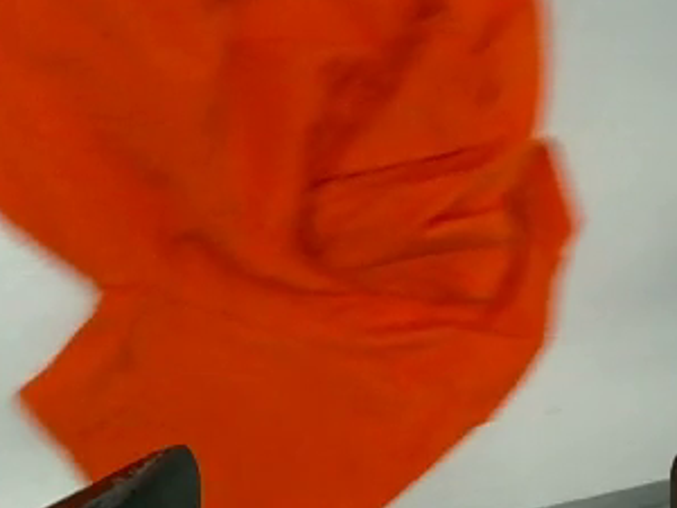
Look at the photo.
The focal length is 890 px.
Straight-line distance, the point at [626, 55] to the point at [423, 202]? Answer in mm.
183
Give me the range from the camera to the point at [626, 55]. Answer in mm.
508
What's the range from the camera to the point at [109, 190]? Answer in mm.
421
Out of the point at [675, 418] and the point at [19, 179], which one is the farther away?
point at [675, 418]
